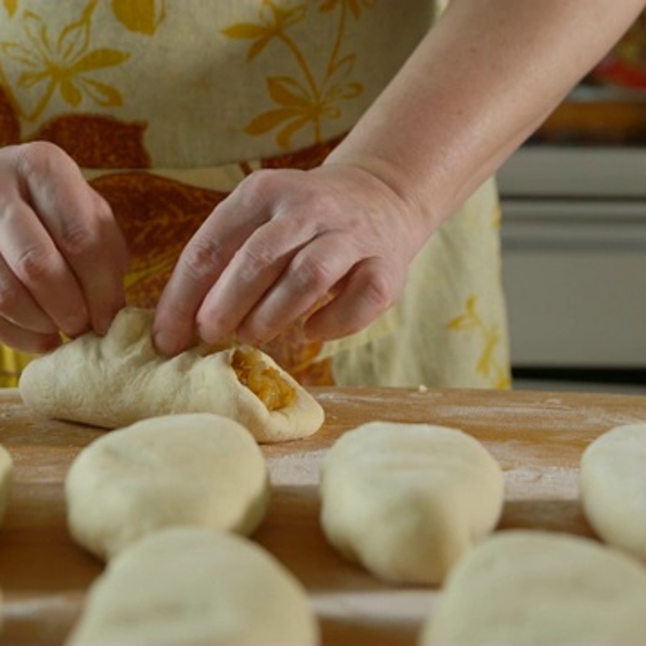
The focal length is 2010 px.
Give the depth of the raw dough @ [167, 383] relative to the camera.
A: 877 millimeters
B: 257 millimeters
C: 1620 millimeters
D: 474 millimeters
A
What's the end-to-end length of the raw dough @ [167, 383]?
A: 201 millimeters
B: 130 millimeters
B
